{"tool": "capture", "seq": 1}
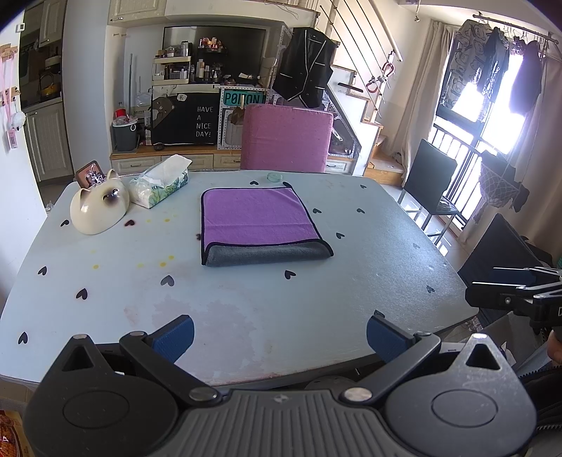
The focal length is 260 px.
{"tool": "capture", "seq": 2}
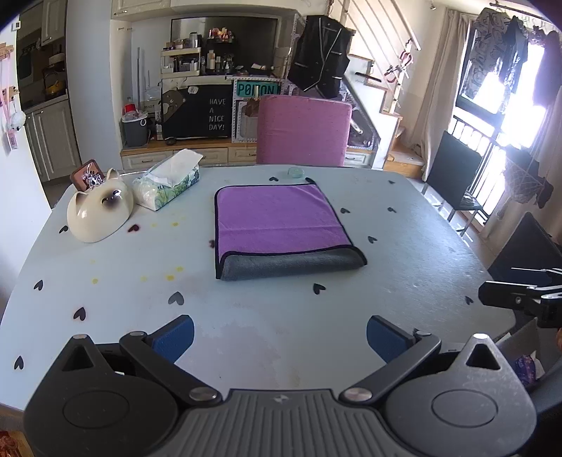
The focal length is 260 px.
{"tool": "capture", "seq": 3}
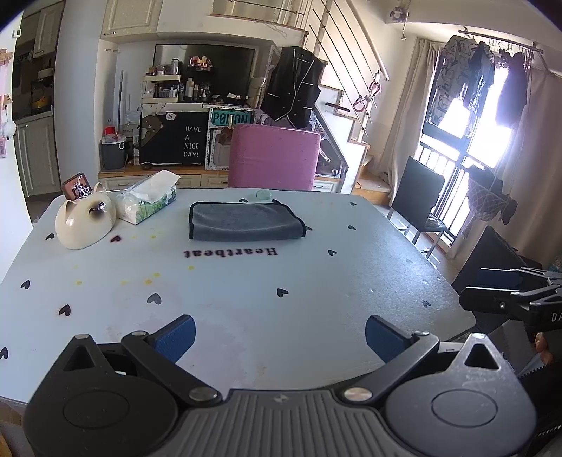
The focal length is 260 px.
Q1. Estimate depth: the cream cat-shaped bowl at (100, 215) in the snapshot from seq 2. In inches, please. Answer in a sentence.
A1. The z-distance from the camera to the cream cat-shaped bowl at (100, 215) in the snapshot from seq 2 is 18in.

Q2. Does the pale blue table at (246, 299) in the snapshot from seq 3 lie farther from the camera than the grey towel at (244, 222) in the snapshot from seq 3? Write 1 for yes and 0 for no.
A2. 0

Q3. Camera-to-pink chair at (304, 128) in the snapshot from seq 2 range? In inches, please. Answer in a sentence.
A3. By my estimate, the pink chair at (304, 128) in the snapshot from seq 2 is 73in from the camera.

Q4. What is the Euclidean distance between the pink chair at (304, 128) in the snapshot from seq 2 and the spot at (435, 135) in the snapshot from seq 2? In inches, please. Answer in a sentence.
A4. A string stretched from the pink chair at (304, 128) in the snapshot from seq 2 to the spot at (435, 135) in the snapshot from seq 2 would measure 68in.

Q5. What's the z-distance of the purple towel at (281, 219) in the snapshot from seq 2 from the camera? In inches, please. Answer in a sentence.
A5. Looking through the camera, the purple towel at (281, 219) in the snapshot from seq 2 is about 23in away.

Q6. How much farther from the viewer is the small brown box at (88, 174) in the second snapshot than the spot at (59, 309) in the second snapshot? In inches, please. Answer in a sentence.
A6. The small brown box at (88, 174) in the second snapshot is farther from the camera than the spot at (59, 309) in the second snapshot by 3in.

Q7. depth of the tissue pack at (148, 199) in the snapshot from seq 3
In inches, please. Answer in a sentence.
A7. The camera is separated from the tissue pack at (148, 199) in the snapshot from seq 3 by 23in.

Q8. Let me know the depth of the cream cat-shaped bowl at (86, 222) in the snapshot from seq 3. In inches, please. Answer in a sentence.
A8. The camera sees the cream cat-shaped bowl at (86, 222) in the snapshot from seq 3 at a depth of 19in.

